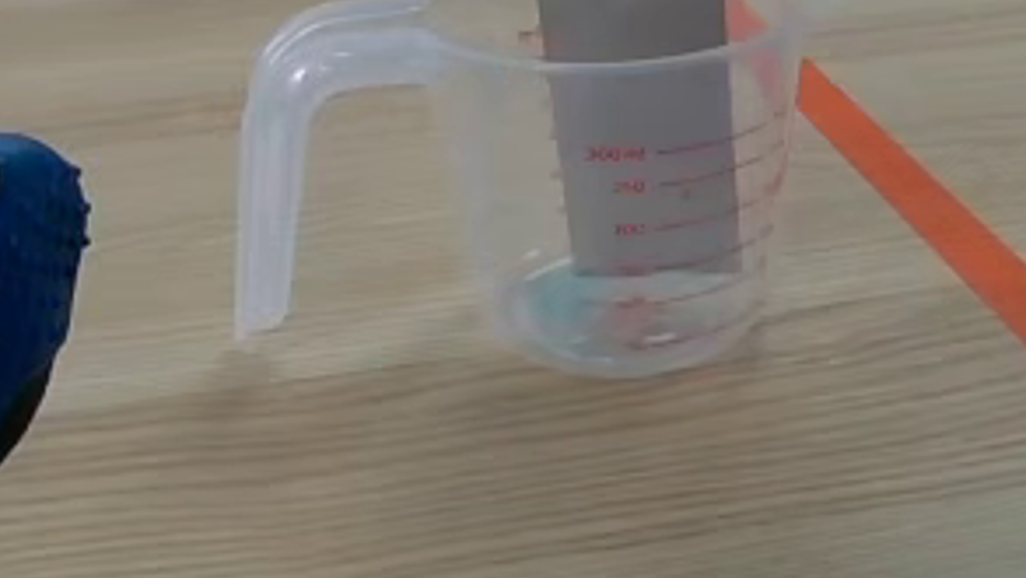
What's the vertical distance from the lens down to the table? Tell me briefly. The camera is at 18.9 centimetres.
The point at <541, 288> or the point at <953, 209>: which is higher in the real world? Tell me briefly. The point at <541, 288> is higher.
